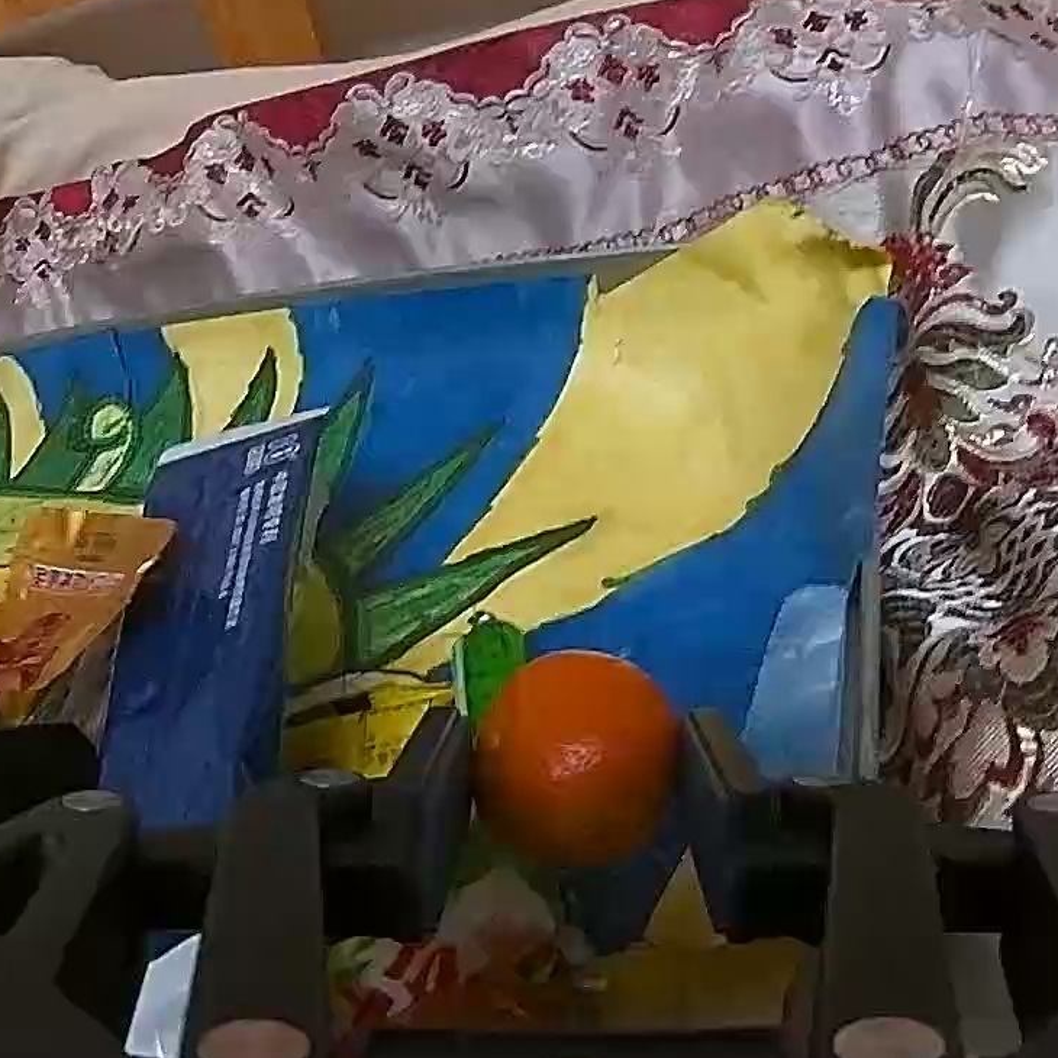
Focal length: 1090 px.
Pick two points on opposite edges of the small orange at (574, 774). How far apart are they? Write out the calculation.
True span: about 3.0 cm
Endpoints: (564, 868), (589, 651)
Span in pixels = sqrt((589 - 564)^2 + (868 - 651)^2) = 218 px
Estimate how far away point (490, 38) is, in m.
0.324
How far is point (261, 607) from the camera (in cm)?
19.5
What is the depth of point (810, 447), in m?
0.244
